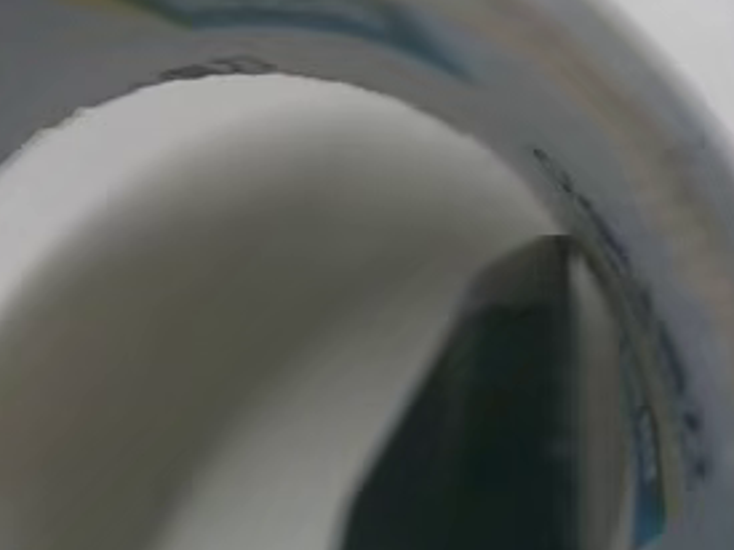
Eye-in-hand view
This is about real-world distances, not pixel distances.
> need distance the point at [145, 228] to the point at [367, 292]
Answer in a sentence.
I get 2.6 cm.
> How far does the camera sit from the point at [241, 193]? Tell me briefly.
Approximately 12.0 cm.
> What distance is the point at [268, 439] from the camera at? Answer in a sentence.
That's 11.5 cm.
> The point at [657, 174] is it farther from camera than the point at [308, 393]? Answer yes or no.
no
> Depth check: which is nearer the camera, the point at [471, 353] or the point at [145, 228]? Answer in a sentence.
The point at [471, 353] is closer.
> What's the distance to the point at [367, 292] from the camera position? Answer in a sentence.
It's roughly 11.6 cm from the lens.
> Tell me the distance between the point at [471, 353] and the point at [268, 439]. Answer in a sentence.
I get 5.0 cm.
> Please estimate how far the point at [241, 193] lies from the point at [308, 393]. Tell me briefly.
Around 2.4 cm.
